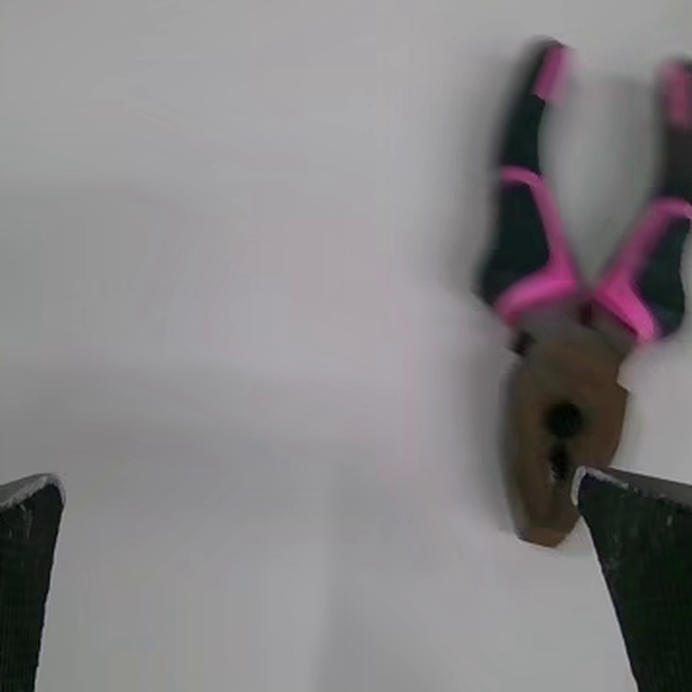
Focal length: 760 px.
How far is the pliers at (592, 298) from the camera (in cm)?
17.6
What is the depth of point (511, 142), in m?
0.200
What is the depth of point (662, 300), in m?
0.176
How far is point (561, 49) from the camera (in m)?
0.216
